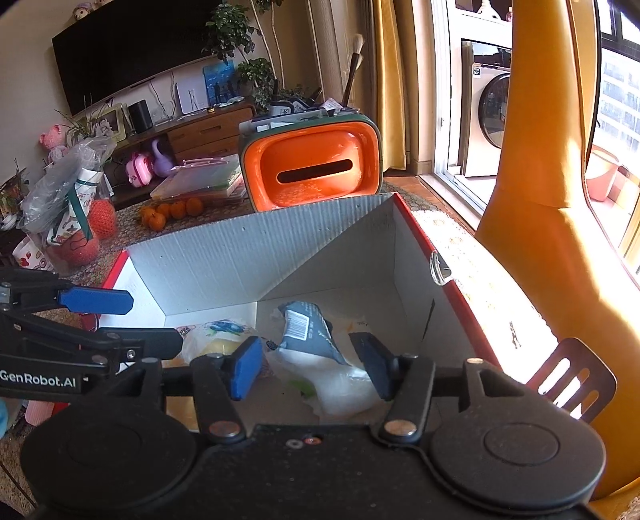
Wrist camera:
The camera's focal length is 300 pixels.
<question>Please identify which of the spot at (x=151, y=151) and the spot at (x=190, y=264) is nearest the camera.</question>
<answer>spot at (x=190, y=264)</answer>
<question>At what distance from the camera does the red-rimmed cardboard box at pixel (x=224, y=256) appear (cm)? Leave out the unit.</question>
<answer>28.6</answer>
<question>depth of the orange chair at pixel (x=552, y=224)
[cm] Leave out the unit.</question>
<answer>35.9</answer>
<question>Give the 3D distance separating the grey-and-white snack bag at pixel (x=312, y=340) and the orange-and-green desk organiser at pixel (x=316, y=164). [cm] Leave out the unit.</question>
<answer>26.7</answer>
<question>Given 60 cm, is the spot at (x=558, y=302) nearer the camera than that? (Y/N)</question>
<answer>Y</answer>
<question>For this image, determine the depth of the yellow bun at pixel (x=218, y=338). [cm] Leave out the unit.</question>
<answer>21.7</answer>
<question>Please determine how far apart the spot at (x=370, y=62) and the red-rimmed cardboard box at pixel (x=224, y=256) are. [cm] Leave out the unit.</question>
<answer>142.8</answer>
